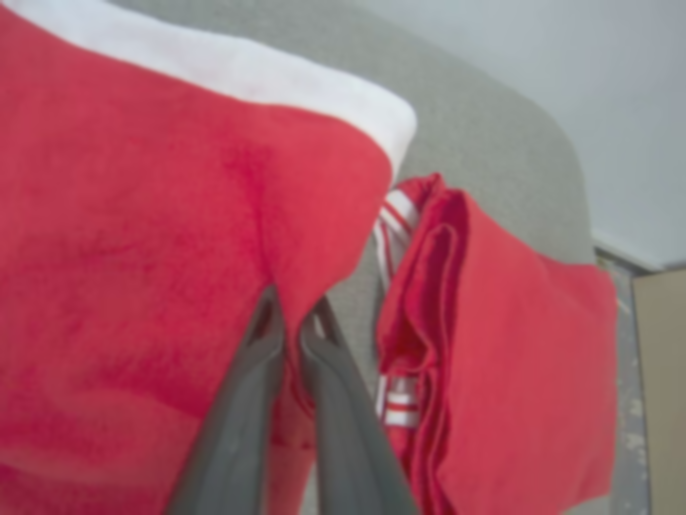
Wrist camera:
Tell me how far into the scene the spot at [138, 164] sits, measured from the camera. 14.0 centimetres.
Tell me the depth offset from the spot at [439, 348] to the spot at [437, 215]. 2.6 centimetres.
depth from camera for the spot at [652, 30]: 41.2 centimetres.
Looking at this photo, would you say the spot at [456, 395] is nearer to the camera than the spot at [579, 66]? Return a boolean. True
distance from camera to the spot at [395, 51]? 25.3 centimetres.
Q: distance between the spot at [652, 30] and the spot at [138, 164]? 54.4 centimetres.
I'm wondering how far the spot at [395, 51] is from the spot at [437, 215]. 13.6 centimetres.
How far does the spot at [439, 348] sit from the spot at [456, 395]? 2.2 centimetres.
